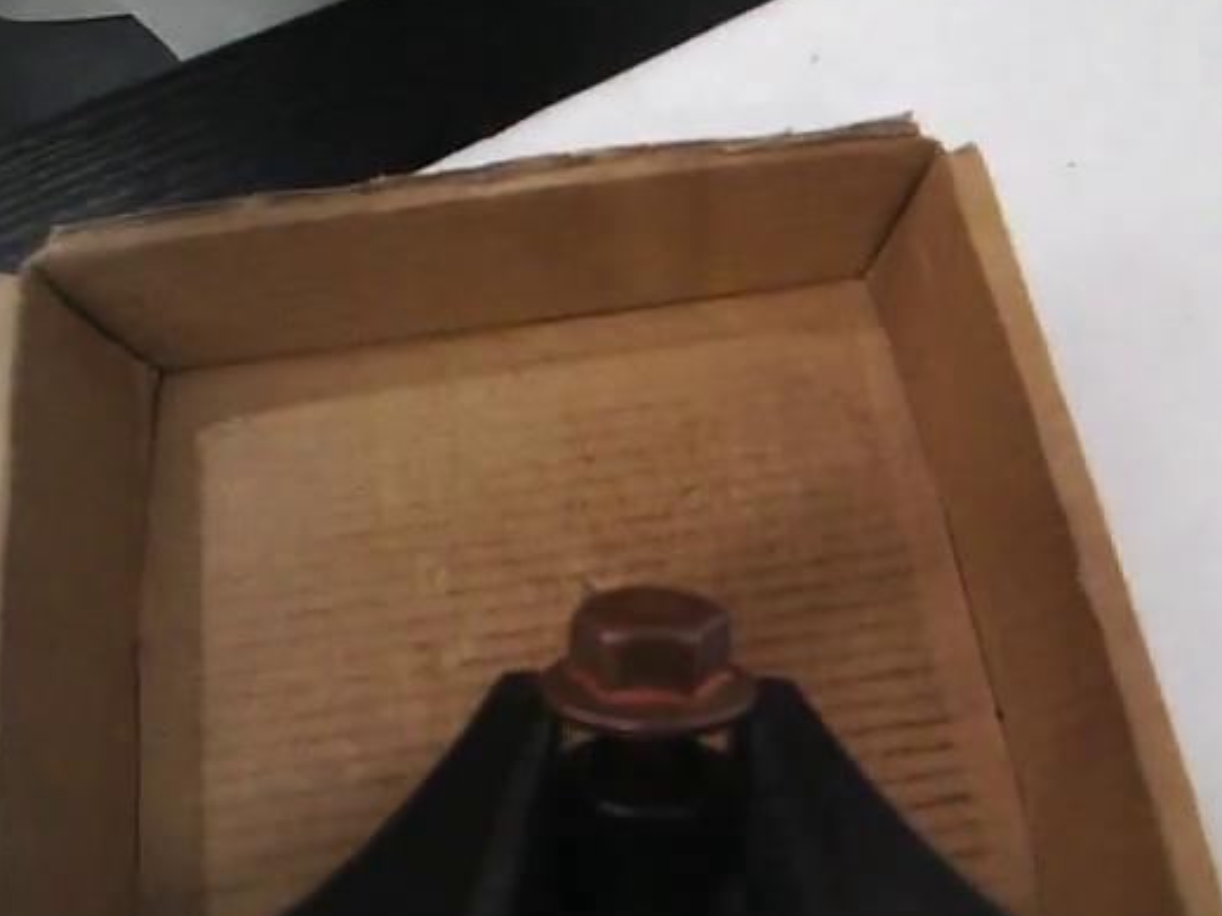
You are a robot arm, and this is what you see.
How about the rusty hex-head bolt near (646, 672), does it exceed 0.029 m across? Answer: nope
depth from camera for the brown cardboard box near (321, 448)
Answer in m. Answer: around 0.212 m
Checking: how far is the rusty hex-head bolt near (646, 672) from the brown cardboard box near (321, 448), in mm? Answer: around 124 mm
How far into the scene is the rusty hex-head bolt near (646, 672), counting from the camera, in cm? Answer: around 10.4 cm
